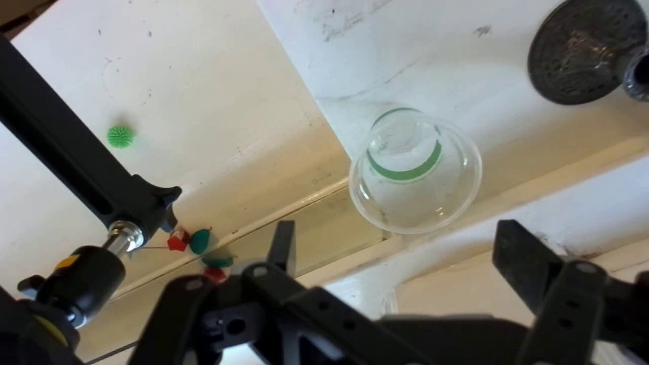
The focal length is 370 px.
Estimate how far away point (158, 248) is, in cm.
74.2
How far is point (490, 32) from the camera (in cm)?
32.1
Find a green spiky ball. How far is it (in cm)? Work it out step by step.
Position in the image: (120, 135)
Opposite edges: (107, 137), (134, 137)
Size in the image = 134 − 107 = 27 px
Real size ≈ 4.6 cm
Distance from the camera = focal length × real size ÷ size in the image = 370 × 4.6 ÷ 27 = 63.0 cm
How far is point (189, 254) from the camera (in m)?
0.745
